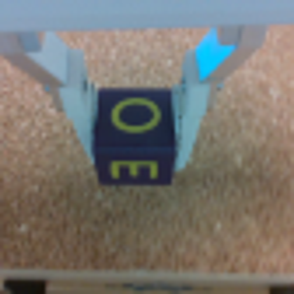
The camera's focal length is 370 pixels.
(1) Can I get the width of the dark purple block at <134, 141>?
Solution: 3.4 cm
